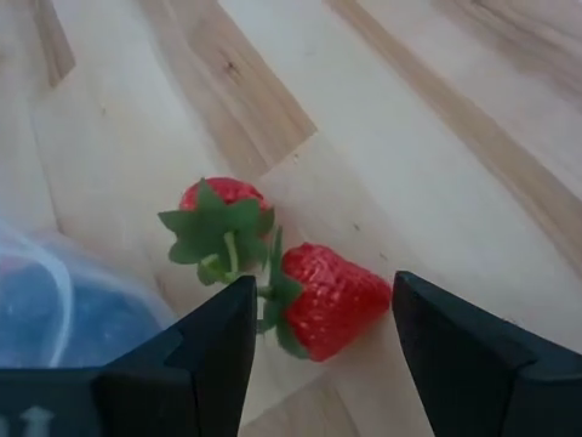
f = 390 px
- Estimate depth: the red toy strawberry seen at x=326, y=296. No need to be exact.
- I'd say 4 inches.
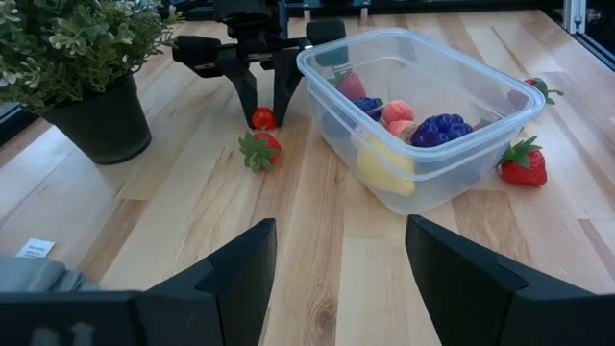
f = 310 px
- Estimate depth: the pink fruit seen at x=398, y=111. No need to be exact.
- I'd say 12 inches.
